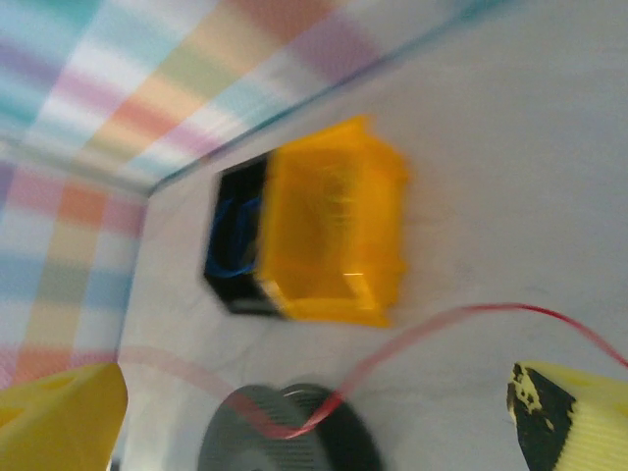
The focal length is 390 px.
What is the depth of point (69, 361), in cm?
79.0
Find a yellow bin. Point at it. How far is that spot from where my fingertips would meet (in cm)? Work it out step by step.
Where the fingertips would meet: pixel (315, 382), depth ≈ 9.3 cm
Yellow bin: pixel (330, 265), depth ≈ 42.1 cm
Ahead = object depth − fingertip depth = 42.1 − 9.3 = 32.8 cm
Right of the fingertips ≈ 2.1 cm
Down from the fingertips ≈ -0.4 cm
Distance = √(ahead² + right² + down²) = √(32.8² + 2.1² + (-0.4)²) = 32.9 cm
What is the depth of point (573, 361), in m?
0.251
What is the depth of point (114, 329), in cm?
86.1
